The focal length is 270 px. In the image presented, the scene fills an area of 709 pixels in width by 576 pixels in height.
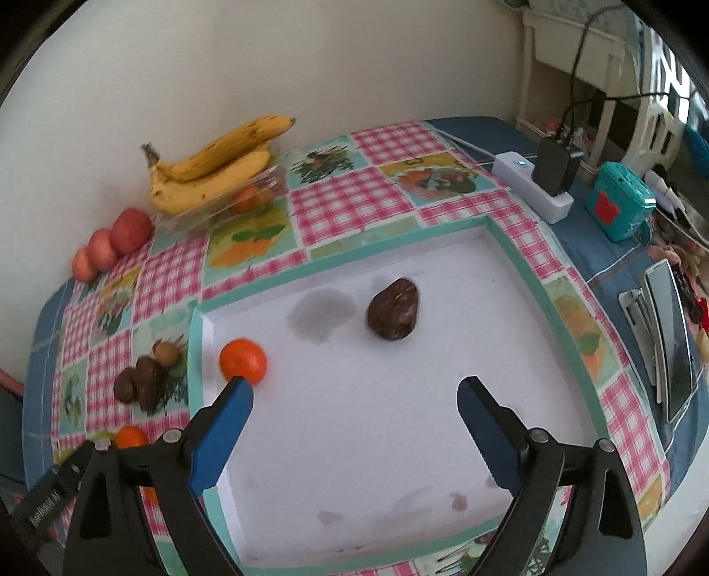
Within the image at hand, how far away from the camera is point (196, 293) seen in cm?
26.7

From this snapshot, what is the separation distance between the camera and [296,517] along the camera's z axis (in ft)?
0.499

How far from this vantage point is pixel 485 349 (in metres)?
0.196

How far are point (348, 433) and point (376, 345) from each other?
72mm

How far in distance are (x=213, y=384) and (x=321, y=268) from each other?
0.142m

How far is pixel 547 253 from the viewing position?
0.234m

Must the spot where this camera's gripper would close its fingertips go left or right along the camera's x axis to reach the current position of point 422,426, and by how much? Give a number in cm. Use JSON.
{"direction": "right", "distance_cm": 4.8}

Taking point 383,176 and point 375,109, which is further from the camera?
point 375,109

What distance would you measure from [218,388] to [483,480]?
22.6cm

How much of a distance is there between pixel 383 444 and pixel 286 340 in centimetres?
11.6

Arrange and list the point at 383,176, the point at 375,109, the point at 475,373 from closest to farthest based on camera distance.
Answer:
the point at 475,373 < the point at 383,176 < the point at 375,109

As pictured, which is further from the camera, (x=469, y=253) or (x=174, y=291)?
(x=174, y=291)

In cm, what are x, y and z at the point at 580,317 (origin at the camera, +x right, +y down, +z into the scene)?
(21.8, 1.3, 19.4)

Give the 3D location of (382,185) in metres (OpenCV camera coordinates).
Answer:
(0.036, -0.146, 0.310)

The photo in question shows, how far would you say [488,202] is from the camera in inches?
10.52

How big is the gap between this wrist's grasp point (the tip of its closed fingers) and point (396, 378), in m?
0.077

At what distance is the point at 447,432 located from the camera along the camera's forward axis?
171 millimetres

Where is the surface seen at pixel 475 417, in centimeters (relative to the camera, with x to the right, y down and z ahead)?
(4.5, 4.2, 8.7)

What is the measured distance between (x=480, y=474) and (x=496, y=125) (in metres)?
0.568

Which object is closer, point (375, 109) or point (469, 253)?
point (469, 253)

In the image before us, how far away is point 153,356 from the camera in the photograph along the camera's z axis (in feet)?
0.791

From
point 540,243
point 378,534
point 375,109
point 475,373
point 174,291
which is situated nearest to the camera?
point 378,534

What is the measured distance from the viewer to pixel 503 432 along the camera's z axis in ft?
0.222

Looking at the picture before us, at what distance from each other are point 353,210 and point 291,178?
141 mm

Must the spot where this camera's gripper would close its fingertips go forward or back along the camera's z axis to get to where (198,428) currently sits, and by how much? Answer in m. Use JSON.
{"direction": "back", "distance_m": 0.058}

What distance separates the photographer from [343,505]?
6.08 inches

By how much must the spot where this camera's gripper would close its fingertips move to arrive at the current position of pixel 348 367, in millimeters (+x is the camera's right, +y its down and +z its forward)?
(-5, 12, 77)
